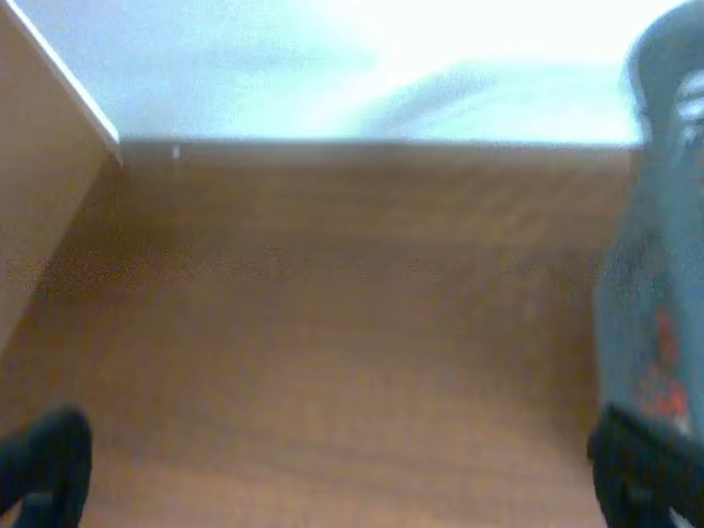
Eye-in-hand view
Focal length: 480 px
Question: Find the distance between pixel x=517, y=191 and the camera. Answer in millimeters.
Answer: 556 mm

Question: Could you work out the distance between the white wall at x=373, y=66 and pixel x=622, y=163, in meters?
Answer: 0.312 m

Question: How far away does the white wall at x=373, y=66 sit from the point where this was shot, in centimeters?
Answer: 52.7 cm

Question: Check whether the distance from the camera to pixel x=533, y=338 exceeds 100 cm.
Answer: No

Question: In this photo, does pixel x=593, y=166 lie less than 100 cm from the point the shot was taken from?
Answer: Yes

